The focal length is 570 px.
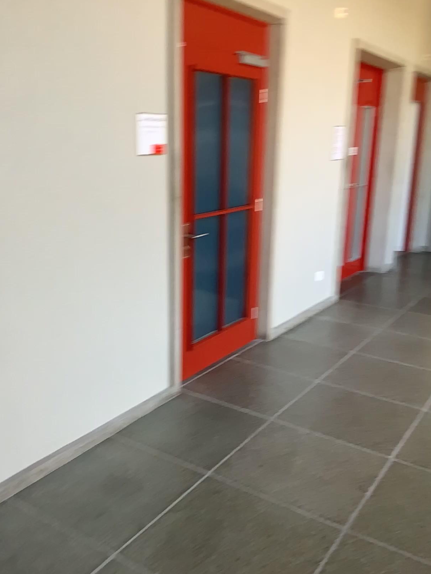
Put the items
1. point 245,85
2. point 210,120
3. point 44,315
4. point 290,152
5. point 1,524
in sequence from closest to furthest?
point 1,524 → point 44,315 → point 210,120 → point 245,85 → point 290,152

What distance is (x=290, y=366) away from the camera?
13.5 ft

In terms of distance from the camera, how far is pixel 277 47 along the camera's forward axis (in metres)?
4.07

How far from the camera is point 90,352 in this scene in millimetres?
2918

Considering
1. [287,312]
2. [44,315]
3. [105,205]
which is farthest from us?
[287,312]

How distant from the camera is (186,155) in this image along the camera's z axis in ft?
11.1

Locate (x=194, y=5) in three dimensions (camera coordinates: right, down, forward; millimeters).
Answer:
(-122, -1634, 3288)

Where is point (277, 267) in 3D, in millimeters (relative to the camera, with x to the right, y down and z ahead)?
(499, -159, 4593)

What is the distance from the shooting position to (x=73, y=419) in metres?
2.89

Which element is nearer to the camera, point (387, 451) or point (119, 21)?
point (119, 21)

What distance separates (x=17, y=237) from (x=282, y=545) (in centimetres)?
169

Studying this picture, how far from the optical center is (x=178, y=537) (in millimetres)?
2320

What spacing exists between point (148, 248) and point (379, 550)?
1.88 meters

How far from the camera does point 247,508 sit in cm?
253

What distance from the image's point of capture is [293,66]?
4.23 meters

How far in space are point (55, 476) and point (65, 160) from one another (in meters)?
1.49

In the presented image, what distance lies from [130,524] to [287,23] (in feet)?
11.4

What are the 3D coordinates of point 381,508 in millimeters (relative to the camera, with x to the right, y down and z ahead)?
(744, 990, 2557)

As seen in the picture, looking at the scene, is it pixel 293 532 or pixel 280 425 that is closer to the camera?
pixel 293 532

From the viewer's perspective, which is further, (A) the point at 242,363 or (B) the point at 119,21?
(A) the point at 242,363

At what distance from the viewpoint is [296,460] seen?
292 centimetres

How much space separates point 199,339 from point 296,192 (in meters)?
1.49

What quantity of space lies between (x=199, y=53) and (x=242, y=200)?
126 cm
